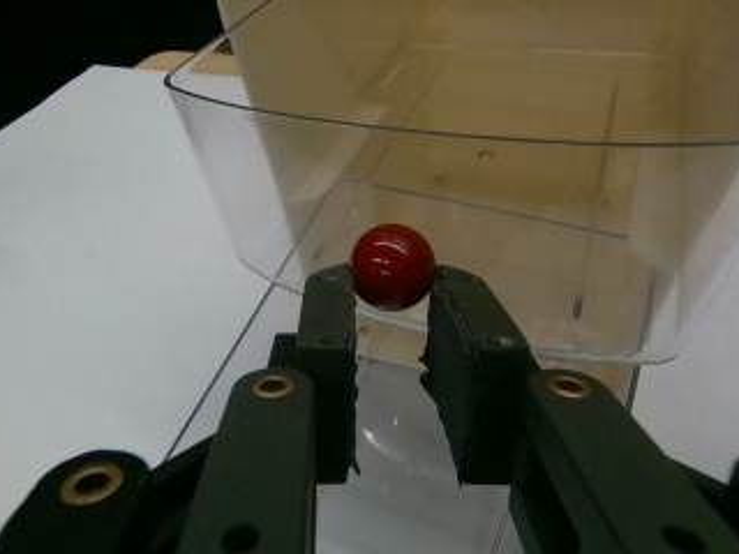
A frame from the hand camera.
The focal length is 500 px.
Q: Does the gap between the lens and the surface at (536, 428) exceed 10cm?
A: no
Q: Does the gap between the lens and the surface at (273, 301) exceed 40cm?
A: no
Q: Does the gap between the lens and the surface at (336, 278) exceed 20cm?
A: no
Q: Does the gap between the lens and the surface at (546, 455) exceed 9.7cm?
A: no
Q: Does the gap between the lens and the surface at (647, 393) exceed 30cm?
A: no
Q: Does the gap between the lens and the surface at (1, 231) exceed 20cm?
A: yes
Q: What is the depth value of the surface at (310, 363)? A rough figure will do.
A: 7cm
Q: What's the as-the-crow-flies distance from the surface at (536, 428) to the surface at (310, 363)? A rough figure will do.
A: 3cm
